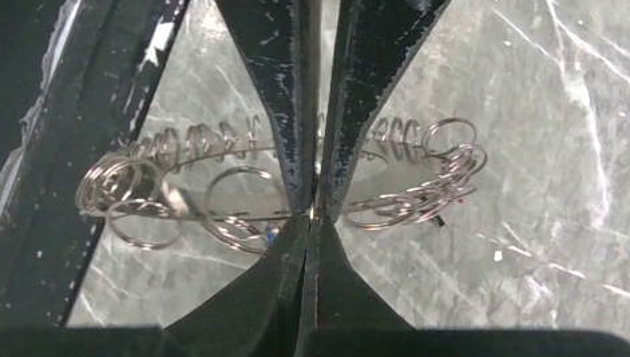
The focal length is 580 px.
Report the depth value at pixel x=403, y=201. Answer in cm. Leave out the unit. 38.9
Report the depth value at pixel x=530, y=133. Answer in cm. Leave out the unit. 38.3
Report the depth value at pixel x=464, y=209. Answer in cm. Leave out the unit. 39.0
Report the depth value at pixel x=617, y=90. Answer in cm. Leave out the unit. 37.8
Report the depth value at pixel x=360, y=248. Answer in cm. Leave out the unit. 39.4
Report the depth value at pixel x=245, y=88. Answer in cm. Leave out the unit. 38.5
